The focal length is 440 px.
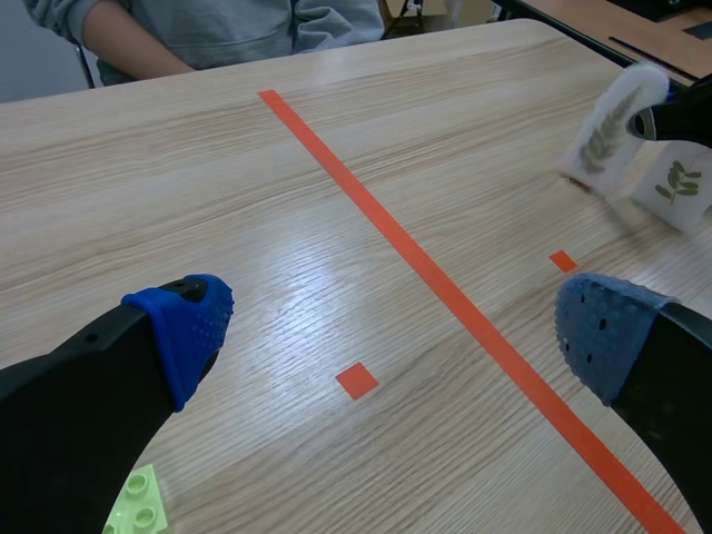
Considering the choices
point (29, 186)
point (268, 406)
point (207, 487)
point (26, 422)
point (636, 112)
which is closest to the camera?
point (26, 422)

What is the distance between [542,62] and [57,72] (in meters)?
0.87

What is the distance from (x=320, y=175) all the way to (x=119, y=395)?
33.7 cm

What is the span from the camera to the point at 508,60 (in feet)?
1.98

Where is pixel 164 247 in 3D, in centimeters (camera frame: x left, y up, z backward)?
(14.4, 2.1, -32.0)

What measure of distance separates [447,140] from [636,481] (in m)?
0.34

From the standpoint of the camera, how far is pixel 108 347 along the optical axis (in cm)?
7.4

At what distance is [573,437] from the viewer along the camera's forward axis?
0.27 m

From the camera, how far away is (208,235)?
0.33 m

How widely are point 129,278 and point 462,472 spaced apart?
249 millimetres

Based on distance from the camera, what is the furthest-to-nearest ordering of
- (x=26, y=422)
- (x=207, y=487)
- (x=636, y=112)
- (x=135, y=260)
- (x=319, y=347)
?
1. (x=636, y=112)
2. (x=135, y=260)
3. (x=319, y=347)
4. (x=207, y=487)
5. (x=26, y=422)

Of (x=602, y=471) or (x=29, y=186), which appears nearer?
(x=602, y=471)

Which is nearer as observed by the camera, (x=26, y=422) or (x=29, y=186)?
(x=26, y=422)

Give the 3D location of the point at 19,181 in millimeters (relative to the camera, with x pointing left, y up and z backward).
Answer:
(267, 74, -339)

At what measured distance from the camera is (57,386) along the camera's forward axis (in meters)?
0.06

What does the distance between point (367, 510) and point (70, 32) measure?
2.294 feet

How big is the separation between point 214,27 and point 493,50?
40.9 centimetres

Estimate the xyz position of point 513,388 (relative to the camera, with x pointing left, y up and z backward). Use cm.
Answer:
(-10.2, -7.5, -28.9)

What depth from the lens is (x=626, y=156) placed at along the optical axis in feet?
1.34

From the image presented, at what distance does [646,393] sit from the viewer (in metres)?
0.08

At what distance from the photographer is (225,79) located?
1.544 ft

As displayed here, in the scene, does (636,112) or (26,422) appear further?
(636,112)

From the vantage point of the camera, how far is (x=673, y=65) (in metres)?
0.68
